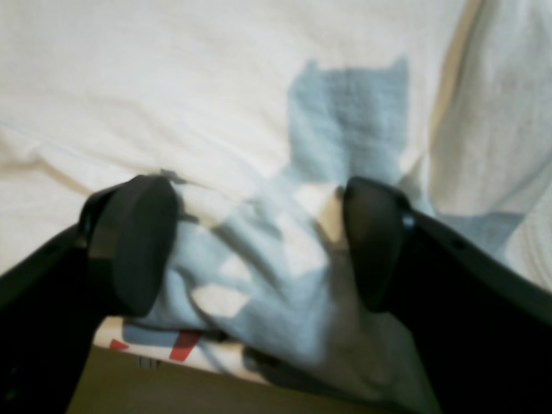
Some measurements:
Relative to the camera, the surface at x=169, y=19 sits at a depth of 132 mm.
In this photo, of the surface at x=137, y=70 and the surface at x=148, y=195, the one closer to the camera is the surface at x=148, y=195.
A straight line from the surface at x=137, y=70 to the surface at x=146, y=79 would be 6 mm long.
From where the picture was taken, the surface at x=77, y=245 is about 69 mm away.
In this photo, of the surface at x=75, y=30 and the surface at x=120, y=225, the more distant one is the surface at x=75, y=30.
From where the picture was taken, the surface at x=146, y=79 is about 129 mm away.
The surface at x=148, y=195 lies at a distance from the surface at x=120, y=225 of about 14 mm.
